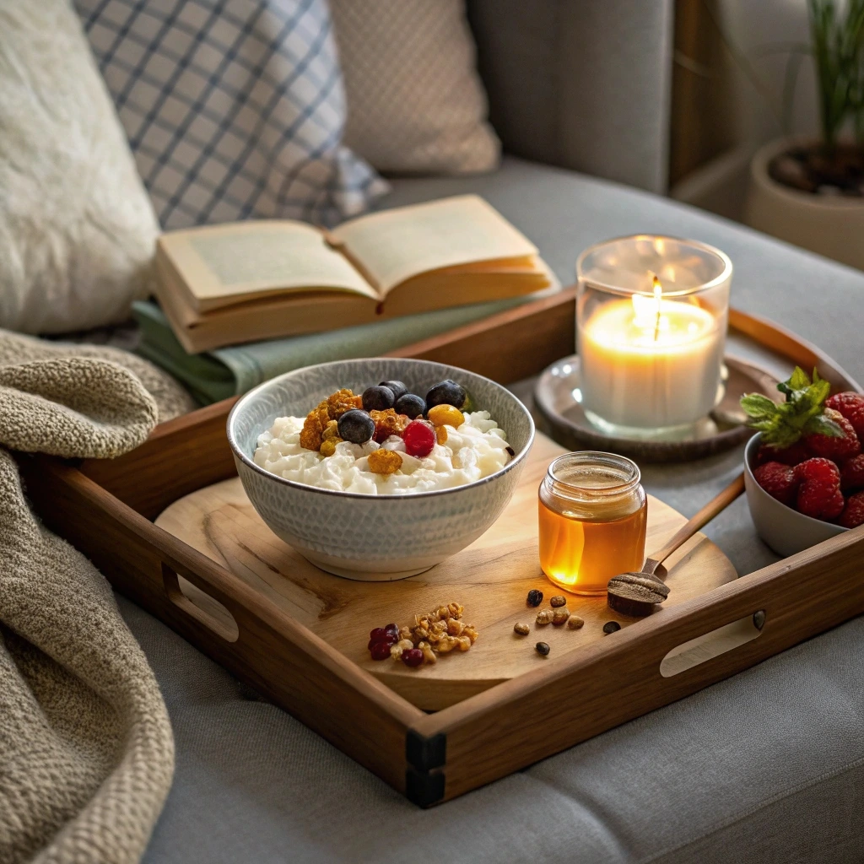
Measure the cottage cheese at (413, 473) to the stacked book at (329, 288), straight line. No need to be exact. 24 centimetres
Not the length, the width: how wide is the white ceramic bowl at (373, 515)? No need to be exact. 13 centimetres
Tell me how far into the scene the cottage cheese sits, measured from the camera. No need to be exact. 76 centimetres
